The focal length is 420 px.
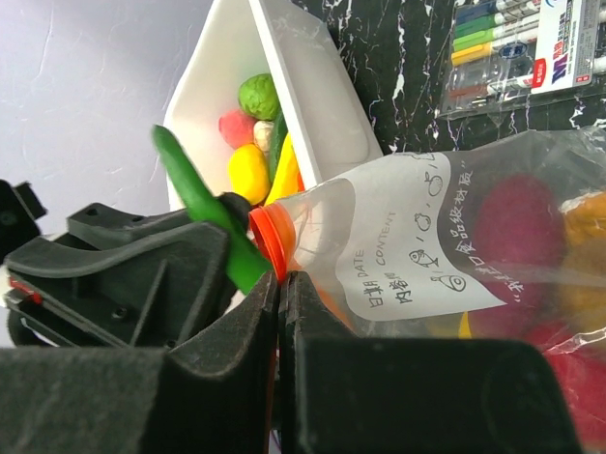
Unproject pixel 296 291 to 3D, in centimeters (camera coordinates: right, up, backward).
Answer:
(-0.2, -1.8, -12.0)

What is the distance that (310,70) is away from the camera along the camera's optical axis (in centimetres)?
45.1

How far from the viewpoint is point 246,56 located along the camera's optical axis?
61.2cm

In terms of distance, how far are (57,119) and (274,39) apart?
1.389 feet

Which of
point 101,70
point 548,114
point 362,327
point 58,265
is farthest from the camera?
point 101,70

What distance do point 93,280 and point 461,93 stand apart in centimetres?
34.1

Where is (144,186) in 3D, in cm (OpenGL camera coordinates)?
(-27.5, 7.0, -72.9)

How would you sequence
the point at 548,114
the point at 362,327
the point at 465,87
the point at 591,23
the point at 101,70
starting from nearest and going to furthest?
1. the point at 362,327
2. the point at 591,23
3. the point at 548,114
4. the point at 465,87
5. the point at 101,70

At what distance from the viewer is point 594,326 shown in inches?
9.35

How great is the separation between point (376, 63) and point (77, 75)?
1.547 feet

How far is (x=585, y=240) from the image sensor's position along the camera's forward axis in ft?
0.825

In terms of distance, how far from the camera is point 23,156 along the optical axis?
627mm

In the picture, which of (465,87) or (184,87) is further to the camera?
(184,87)

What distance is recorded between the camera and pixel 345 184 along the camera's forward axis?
172 millimetres

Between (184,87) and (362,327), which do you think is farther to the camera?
(184,87)

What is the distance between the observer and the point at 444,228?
190 millimetres

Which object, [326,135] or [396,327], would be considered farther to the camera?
[326,135]

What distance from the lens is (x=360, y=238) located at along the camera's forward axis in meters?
0.167

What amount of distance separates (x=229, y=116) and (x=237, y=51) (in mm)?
104

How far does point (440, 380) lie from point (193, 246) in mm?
150

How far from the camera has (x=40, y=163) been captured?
0.640 metres

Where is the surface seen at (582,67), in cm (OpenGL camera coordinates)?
(20.0, 11.4, -29.7)

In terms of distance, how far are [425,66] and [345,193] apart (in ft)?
1.061
